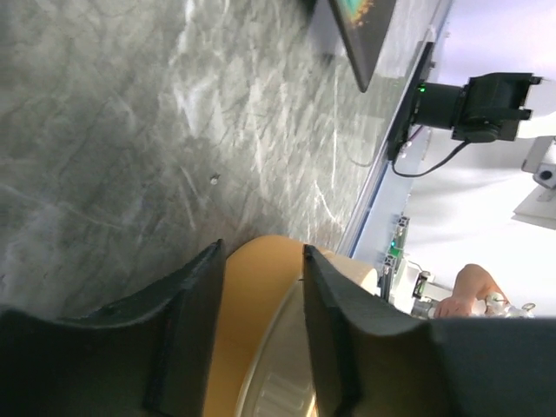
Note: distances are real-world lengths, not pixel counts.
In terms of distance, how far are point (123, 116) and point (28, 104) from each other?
26 mm

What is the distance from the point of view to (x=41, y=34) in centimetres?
7.7

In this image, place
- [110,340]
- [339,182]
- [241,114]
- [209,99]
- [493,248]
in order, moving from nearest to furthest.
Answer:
[110,340] → [209,99] → [241,114] → [339,182] → [493,248]

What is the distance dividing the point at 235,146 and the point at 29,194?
0.289ft

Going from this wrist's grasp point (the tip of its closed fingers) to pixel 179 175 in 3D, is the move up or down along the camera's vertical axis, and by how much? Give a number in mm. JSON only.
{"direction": "up", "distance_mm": 31}

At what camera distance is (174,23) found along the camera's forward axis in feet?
0.352

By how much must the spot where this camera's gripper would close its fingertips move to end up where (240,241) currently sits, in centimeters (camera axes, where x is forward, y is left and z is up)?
(3.6, 1.4, 0.1)

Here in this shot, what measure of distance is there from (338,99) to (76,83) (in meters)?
0.203

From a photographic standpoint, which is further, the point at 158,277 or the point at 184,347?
the point at 158,277

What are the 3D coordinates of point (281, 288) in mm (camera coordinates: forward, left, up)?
(148, -2, -34)

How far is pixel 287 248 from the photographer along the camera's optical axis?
0.575 feet

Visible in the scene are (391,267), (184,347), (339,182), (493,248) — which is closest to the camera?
(184,347)

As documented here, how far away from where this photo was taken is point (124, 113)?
10.1 cm

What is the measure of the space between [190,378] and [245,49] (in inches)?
4.89

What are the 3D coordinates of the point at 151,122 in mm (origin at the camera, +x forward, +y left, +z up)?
(111, 41, 29)

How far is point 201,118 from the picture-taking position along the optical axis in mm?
131

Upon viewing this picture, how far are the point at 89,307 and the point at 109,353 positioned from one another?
0.070 meters

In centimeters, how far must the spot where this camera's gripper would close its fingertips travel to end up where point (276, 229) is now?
7.4

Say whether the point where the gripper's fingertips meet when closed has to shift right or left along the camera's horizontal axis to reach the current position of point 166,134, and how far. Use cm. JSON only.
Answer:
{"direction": "left", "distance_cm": 3.2}

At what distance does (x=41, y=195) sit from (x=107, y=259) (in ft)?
0.103

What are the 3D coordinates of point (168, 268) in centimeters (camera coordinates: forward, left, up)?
(13.8, 4.4, -2.4)

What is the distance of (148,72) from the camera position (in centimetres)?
10.4

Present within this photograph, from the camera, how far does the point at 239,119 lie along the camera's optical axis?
153mm

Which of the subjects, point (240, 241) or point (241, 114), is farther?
point (240, 241)

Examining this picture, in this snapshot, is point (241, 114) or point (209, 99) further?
point (241, 114)

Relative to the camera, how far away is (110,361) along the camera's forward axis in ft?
0.170

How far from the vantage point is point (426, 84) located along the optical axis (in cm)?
49.9
